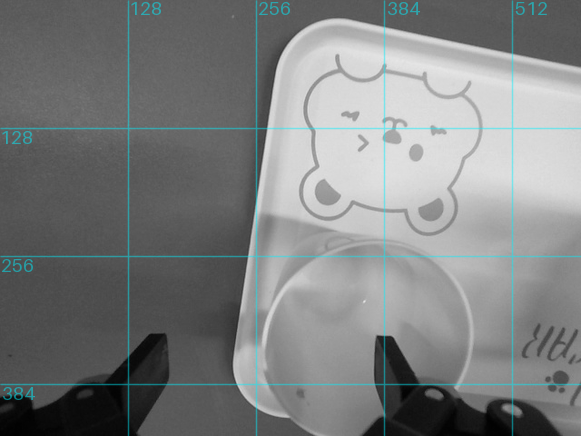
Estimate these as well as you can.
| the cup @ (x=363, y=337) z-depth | 19.1 centimeters |
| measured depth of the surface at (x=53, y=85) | 18.6 centimeters |
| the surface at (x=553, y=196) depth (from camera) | 21.1 centimeters |
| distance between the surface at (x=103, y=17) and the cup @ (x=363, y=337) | 21.9 centimeters |
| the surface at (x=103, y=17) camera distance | 18.4 centimeters |
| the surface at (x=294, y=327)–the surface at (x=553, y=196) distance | 17.4 centimeters |
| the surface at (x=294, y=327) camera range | 18.8 centimeters |
